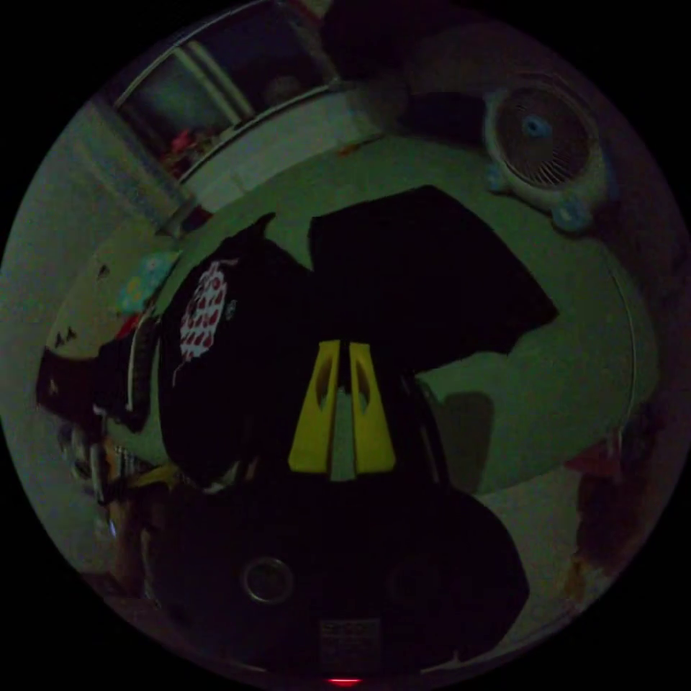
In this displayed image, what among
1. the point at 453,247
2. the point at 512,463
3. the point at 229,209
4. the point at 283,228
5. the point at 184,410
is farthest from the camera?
the point at 229,209

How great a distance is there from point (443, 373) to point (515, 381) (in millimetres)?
112

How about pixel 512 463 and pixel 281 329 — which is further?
pixel 281 329

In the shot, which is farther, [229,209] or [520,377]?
[229,209]

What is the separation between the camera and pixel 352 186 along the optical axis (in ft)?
1.856

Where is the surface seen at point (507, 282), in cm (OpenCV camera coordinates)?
(25.5, -11.3, 25.3)

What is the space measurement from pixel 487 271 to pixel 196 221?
2.450 meters

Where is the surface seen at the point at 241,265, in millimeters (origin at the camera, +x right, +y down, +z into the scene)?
(-341, -279, 556)

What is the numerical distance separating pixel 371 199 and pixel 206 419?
2.312ft

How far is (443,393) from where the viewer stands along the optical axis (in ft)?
0.847

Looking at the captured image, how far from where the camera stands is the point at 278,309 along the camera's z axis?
0.397m

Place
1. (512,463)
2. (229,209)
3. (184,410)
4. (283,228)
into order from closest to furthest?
(512,463) < (184,410) < (283,228) < (229,209)

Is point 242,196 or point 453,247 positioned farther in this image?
point 242,196

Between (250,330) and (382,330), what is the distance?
11.42 inches

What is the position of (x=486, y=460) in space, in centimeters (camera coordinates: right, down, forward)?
(18.5, 14.4, 21.0)

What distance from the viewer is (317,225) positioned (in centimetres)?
46.2

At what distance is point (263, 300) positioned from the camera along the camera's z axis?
0.430m

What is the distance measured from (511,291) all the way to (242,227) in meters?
1.102

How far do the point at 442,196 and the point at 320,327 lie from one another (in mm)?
439

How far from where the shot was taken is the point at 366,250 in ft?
1.192

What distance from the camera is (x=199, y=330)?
52.4 centimetres

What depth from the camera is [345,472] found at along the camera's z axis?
10.47 inches

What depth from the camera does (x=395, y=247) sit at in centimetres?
34.3
